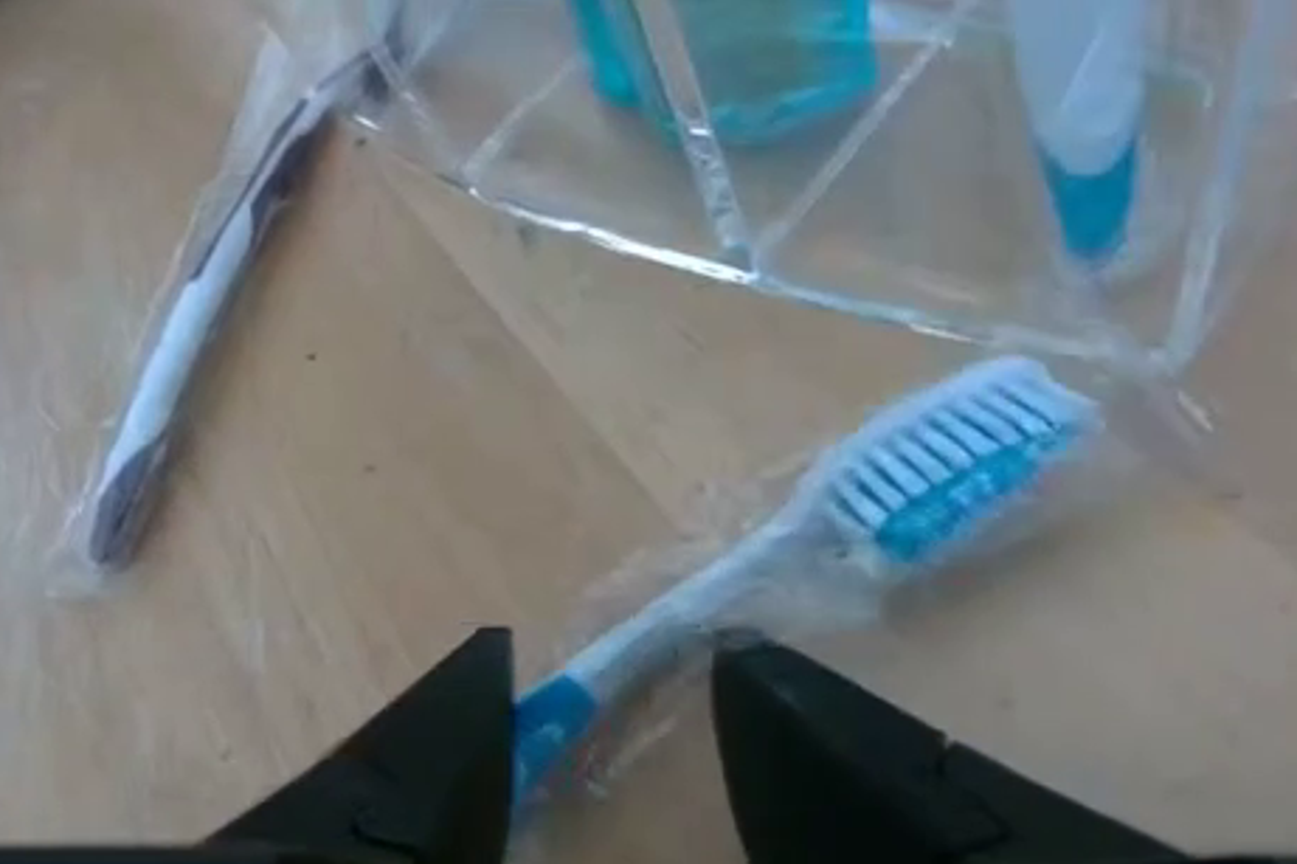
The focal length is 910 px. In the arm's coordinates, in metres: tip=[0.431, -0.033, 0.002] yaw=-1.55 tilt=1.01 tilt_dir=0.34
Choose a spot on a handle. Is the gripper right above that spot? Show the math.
Handle: at (564, 719)
Going straight down, the gripper lands at: (615, 664)
Error right in the image: about -0.006 m
Error up in the image: about -0.007 m
Image right, in the arm's axes = (cos(yaw), sin(yaw)) = (cos(-1.55), sin(-1.55)) = (0.021, -1.000)
Image up, in the arm's axes = (-sin(yaw), cos(yaw)) = (1.000, 0.021)
Move = error right * image right + error up * image up = -0.006 * (0.021, -1.000) + (-0.007) * (1.000, 0.021) = (-0.007, 0.006) m
New position = tip + move = (0.431, -0.033) + (-0.007, 0.006) = (0.424, -0.027) m
Length of the move = sqrt((-0.007)^2 + 0.006^2) = 0.009 m
Lined up (within 0.02 m)? 0.009 < 0.02, so yes
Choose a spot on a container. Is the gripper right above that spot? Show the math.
Container: at (890, 164)
Going straight down, the gripper lands at: (615, 664)
Error right in the image: about 0.046 m
Error up in the image: about 0.071 m
Image right, in the arm's axes = (cos(yaw), sin(yaw)) = (cos(-1.55), sin(-1.55)) = (0.021, -1.000)
Image up, in the arm's axes = (-sin(yaw), cos(yaw)) = (1.000, 0.021)
Move = error right * image right + error up * image up = 0.046 * (0.021, -1.000) + 0.071 * (1.000, 0.021) = (0.072, -0.045) m
New position = tip + move = (0.431, -0.033) + (0.072, -0.045) = (0.503, -0.078) m
Length of the move = sqrt(0.072^2 + (-0.045)^2) = 0.085 m
Lined up (within 0.02 m)? 0.085 >= 0.02, so no
